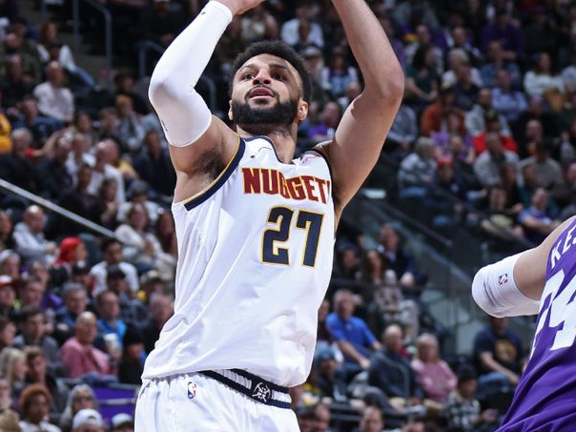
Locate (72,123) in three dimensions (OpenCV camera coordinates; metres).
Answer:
(-2.50, -1.07, 15.20)

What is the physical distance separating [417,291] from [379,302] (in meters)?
0.56

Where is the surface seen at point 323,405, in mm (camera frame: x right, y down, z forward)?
(324, 1721, 11891)

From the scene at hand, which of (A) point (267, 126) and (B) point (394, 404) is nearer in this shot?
(A) point (267, 126)

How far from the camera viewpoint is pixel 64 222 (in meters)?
14.0

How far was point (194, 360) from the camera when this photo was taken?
4438 millimetres

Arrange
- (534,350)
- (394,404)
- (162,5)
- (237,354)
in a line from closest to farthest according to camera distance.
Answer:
(534,350)
(237,354)
(394,404)
(162,5)

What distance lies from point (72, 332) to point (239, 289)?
25.5 ft

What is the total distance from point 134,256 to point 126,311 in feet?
4.30

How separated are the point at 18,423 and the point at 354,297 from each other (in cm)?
546

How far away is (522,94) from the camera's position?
2033 centimetres

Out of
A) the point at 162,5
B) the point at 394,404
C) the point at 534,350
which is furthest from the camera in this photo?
the point at 162,5

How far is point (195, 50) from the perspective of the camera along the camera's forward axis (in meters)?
4.44

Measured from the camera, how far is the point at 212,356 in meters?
4.41

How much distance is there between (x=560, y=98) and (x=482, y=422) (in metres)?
8.56

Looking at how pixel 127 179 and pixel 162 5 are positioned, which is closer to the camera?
pixel 127 179

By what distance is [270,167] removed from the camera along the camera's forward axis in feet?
15.4

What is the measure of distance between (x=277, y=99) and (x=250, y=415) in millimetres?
1204

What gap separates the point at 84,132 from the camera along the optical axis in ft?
49.3

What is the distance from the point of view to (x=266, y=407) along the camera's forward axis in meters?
4.47

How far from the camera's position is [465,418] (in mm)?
13167

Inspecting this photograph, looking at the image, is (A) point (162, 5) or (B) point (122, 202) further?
(A) point (162, 5)

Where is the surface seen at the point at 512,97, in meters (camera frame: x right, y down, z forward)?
(3.41, -1.79, 20.07)
